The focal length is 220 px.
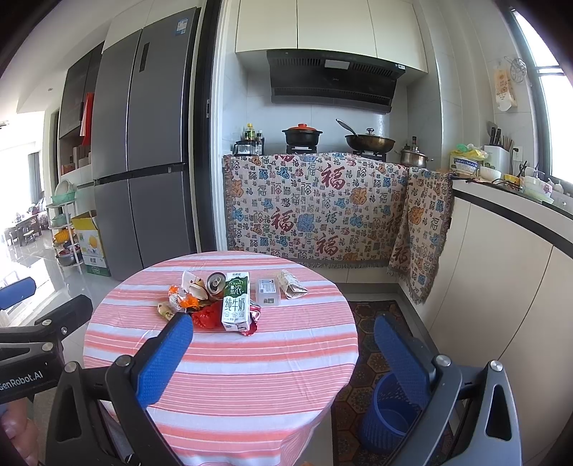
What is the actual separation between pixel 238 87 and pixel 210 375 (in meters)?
1.508

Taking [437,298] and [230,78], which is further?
[230,78]

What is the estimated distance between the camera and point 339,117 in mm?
1496

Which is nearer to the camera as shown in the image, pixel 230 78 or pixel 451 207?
pixel 451 207

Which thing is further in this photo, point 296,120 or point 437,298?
point 296,120

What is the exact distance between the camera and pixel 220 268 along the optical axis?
66.9cm

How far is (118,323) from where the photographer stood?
1.225ft

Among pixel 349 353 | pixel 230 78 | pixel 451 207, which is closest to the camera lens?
pixel 349 353

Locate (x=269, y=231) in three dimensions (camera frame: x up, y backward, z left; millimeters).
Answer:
(6, -1153, 88)

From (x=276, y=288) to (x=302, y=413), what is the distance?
0.304 meters

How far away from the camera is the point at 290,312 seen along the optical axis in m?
0.486

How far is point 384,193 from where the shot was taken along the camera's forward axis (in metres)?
1.038

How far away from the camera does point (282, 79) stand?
1.279 metres

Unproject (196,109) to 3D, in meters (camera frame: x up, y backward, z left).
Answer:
(0.633, -0.930, 0.450)

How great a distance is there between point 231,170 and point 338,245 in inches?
26.63

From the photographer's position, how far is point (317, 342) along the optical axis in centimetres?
39.6

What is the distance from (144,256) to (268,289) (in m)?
1.152

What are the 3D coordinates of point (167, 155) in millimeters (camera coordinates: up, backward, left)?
(430, -1020, 638)

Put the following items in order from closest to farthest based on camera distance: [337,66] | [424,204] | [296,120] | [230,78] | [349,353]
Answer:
[349,353], [424,204], [230,78], [337,66], [296,120]

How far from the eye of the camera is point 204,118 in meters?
0.942

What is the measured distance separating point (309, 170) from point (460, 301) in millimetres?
882

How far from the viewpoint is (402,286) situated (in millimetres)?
1132

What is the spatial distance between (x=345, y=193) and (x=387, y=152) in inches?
19.51
